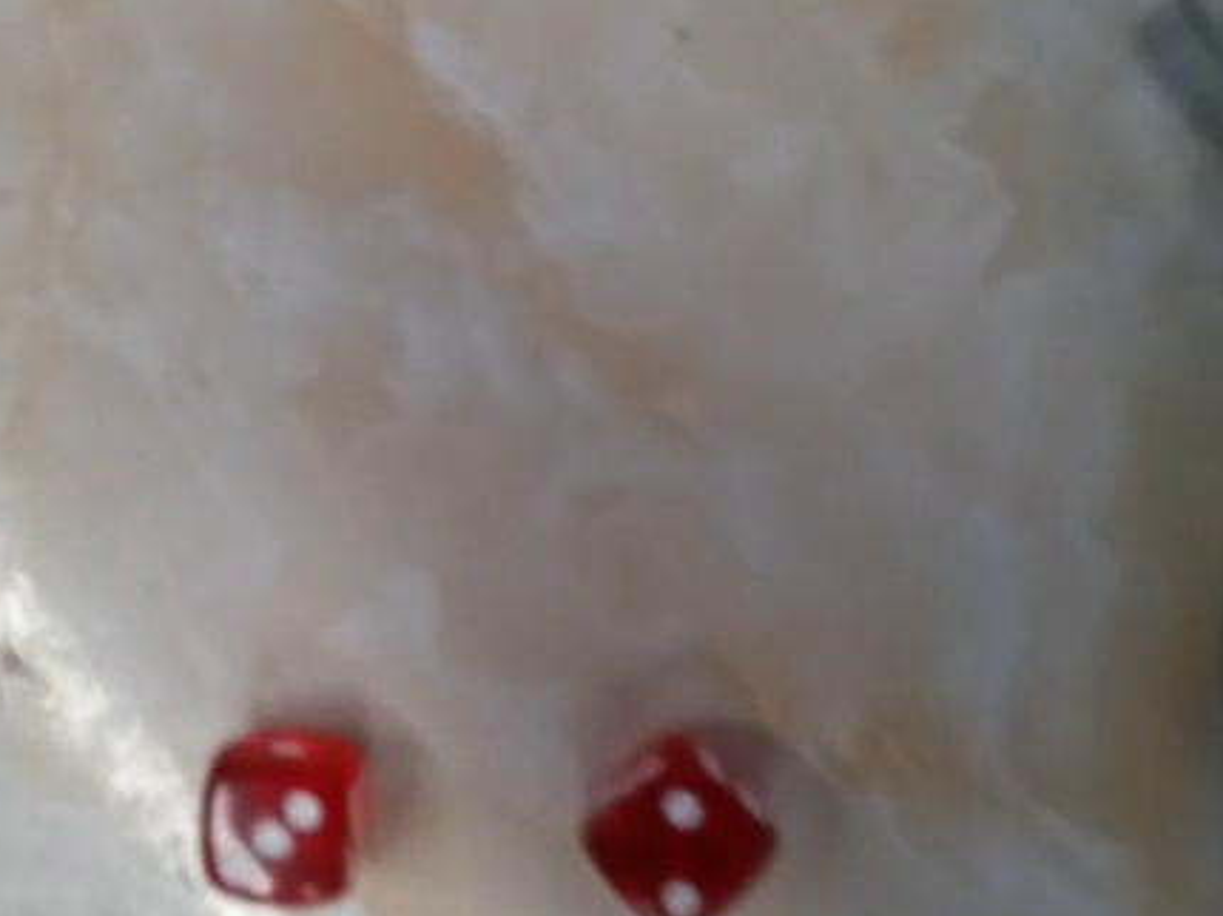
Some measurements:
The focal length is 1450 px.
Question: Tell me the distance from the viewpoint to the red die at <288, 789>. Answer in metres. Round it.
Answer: Approx. 0.15 metres

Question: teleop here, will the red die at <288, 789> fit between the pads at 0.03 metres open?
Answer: Yep

